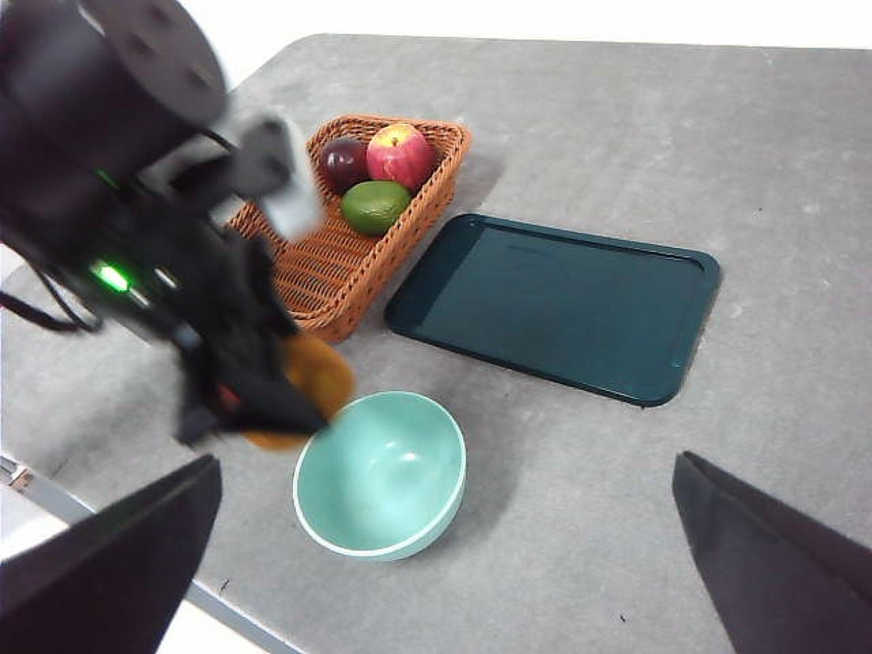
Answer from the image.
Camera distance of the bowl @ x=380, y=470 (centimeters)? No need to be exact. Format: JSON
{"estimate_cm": 46}
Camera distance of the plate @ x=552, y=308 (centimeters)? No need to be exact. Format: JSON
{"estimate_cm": 53}
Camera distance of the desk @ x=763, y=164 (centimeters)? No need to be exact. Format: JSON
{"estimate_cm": 60}
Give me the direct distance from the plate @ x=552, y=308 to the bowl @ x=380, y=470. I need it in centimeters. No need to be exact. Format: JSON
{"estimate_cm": 20}
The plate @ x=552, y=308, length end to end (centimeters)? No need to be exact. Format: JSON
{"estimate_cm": 27}
